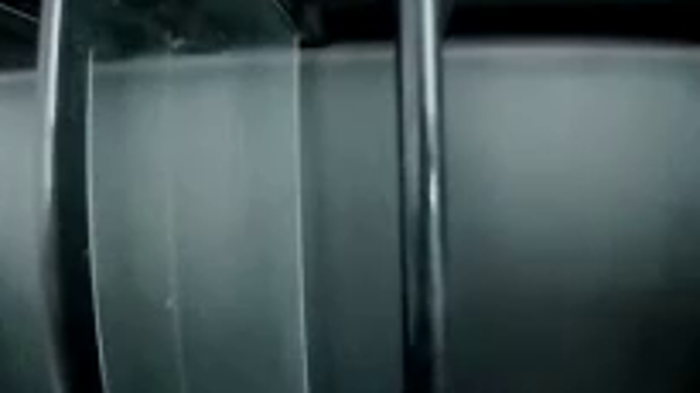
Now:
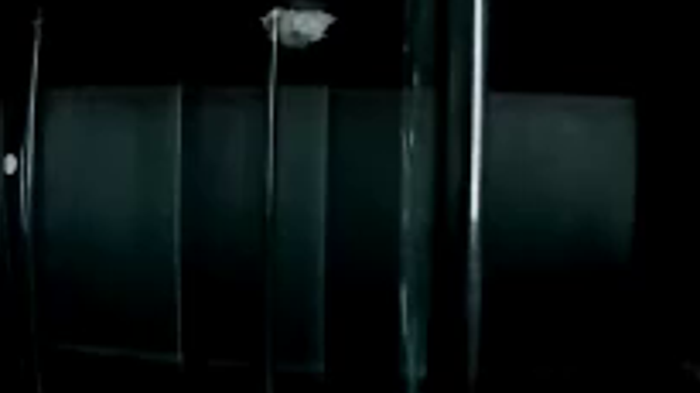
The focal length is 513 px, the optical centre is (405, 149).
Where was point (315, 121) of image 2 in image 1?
[281, 98]
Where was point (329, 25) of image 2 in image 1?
out of view
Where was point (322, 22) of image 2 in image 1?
out of view
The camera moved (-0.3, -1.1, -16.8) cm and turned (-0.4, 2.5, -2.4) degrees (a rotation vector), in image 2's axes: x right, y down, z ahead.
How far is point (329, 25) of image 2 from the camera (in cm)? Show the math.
Match in image 1: out of view, so can't triangulate
Depth ≈ 30.9 cm
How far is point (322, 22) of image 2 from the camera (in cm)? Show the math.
Match in image 1: out of view, so can't triangulate
Depth ≈ 29.9 cm
